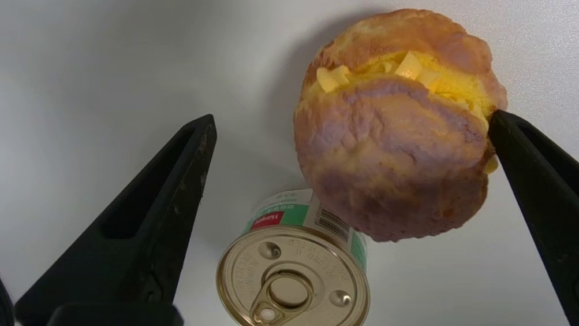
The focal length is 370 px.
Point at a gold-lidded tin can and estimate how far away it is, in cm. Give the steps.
Location: (291, 279)
Edges: (219, 262), (365, 261)
Apparent span = √((365 − 219)² + (262 − 261)²) = 146 px
True span ≈ 6.2 cm
Depth = focal length × true span ÷ apparent span = 370 × 6.2 ÷ 146 = 15.7 cm
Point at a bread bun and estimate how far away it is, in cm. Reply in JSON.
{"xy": [404, 91], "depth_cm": 10.4}
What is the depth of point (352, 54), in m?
0.11
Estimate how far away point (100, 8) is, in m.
0.17
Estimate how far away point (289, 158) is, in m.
0.18
